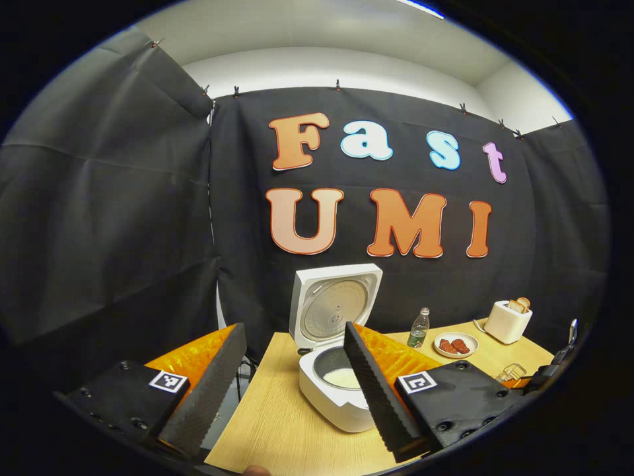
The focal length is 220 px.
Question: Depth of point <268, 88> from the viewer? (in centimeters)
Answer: 92.8 cm.

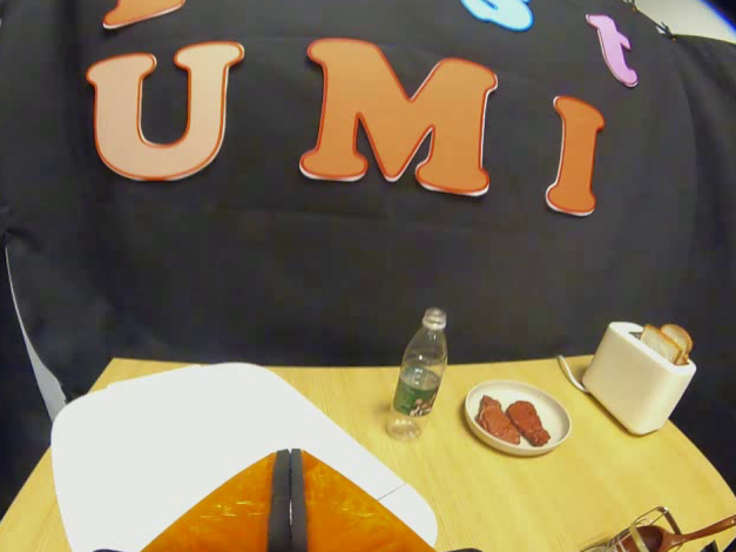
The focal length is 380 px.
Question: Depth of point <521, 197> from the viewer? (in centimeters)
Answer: 70.3 cm.

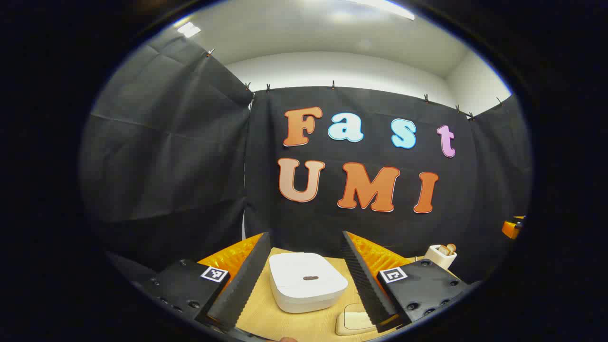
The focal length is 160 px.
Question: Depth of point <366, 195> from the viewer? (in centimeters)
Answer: 85.1 cm.

